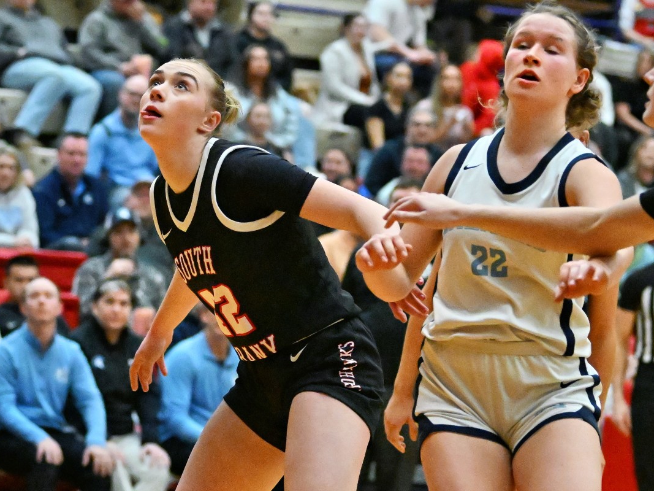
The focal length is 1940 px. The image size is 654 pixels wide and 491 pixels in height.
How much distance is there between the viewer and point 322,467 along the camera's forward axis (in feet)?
19.8

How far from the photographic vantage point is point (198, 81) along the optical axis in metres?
6.91

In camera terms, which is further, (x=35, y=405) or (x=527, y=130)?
(x=35, y=405)

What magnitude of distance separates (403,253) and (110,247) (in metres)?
9.56

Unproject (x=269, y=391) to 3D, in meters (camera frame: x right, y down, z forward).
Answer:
(-0.20, 0.50, 6.63)

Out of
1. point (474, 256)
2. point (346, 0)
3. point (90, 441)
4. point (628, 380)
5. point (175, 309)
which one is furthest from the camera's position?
point (346, 0)

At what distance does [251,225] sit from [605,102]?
16.7 meters

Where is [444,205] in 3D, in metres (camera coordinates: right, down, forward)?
(0.34, -0.11, 5.63)

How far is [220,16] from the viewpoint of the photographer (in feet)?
74.5

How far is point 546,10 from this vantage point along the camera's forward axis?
21.3 ft

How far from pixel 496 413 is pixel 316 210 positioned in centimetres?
85

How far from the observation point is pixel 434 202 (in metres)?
5.64

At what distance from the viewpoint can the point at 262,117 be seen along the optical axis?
1806 cm

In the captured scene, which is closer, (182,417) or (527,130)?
(527,130)

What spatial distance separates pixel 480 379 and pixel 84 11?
53.7 ft

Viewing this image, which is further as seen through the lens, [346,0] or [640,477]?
[346,0]

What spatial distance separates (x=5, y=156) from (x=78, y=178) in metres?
1.18

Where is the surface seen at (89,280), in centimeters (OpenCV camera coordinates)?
(-176, 26, 1445)

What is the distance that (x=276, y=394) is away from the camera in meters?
6.59

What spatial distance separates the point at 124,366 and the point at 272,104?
22.8ft

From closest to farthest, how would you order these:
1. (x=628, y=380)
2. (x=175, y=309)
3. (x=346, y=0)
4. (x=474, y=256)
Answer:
(x=474, y=256) → (x=175, y=309) → (x=628, y=380) → (x=346, y=0)

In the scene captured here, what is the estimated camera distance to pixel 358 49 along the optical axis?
2198 cm

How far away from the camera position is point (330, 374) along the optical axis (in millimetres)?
6405
